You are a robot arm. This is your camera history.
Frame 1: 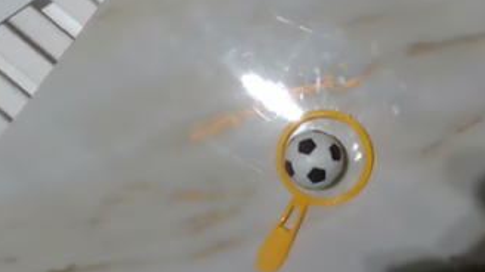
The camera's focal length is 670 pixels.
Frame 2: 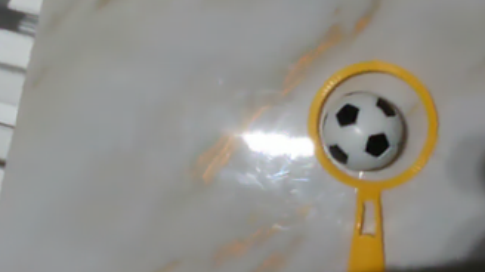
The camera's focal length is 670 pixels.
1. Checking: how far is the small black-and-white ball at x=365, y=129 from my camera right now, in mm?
278 mm
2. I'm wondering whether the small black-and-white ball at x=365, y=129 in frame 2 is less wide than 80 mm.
Yes
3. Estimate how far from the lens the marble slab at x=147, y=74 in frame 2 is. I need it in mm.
319 mm
